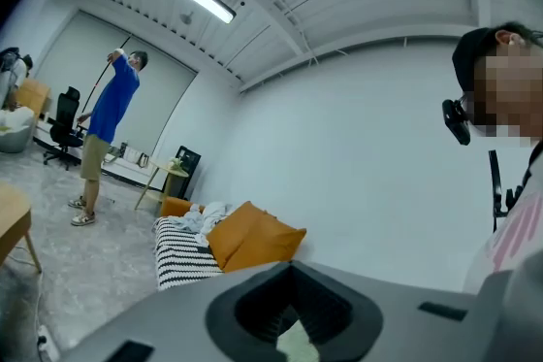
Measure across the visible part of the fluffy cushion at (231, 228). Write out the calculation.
Physical size ≈ 46.9 cm
Opposite edges: (213, 253), (251, 202)
Apparent size = √((251 − 213)² + (253 − 202)²) = 64 px
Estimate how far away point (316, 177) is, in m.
0.954
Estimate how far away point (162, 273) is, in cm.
53.0
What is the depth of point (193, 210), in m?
1.191
